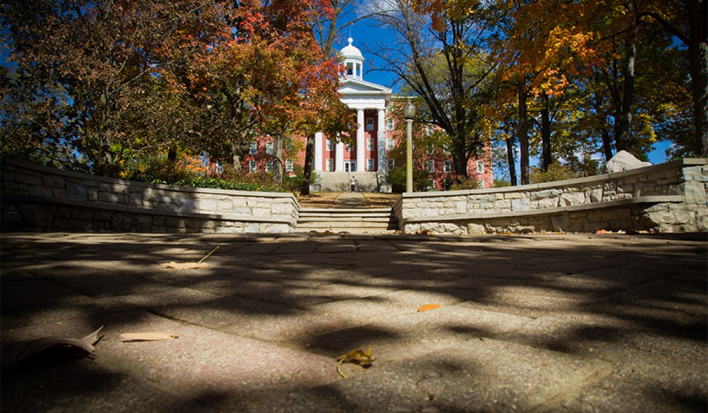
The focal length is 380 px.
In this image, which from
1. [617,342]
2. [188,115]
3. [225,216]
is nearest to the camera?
[617,342]

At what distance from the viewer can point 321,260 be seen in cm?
345

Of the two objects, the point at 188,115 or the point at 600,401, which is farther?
the point at 188,115

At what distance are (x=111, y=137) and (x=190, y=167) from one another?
8042 mm

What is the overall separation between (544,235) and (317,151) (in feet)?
135

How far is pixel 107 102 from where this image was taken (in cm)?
886

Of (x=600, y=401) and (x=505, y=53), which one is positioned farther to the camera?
(x=505, y=53)

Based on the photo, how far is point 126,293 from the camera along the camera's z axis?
2074 mm

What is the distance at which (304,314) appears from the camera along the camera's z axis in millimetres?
1783

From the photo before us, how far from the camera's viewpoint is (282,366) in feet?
3.97

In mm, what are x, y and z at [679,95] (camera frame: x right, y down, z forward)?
(14642, -4969, 17250)

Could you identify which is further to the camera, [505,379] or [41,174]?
[41,174]

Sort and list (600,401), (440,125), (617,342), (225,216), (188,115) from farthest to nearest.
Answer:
(440,125)
(188,115)
(225,216)
(617,342)
(600,401)

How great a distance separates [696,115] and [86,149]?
13.5 m

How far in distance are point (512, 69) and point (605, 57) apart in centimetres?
531

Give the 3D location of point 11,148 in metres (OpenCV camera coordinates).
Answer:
(-6.69, -1.13, 7.50)

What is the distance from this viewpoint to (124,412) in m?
0.93

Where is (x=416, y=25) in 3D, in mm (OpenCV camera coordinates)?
(2824, -8230, 17422)

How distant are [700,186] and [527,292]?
642cm

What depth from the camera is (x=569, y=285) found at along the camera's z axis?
236cm

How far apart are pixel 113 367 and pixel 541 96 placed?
20.9 m

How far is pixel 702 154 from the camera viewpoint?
8.37 meters

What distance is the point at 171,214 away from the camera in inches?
334
